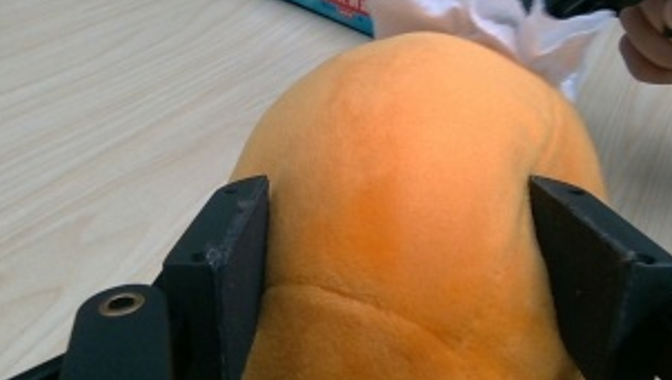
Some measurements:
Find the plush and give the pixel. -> x=417, y=214
